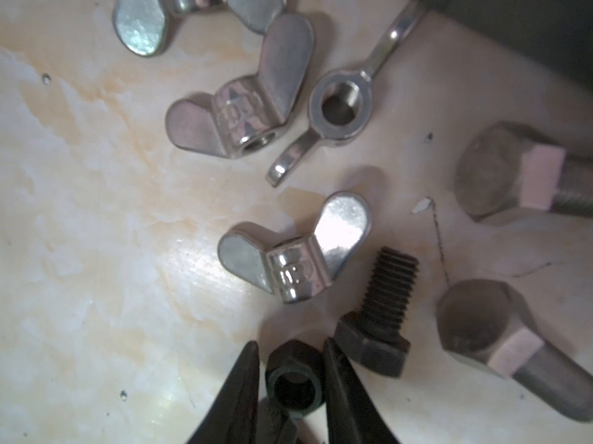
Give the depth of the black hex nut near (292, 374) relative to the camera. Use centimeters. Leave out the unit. 9.5
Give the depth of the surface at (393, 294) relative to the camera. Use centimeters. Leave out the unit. 8.0
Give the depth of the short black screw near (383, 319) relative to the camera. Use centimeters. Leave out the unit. 8.1
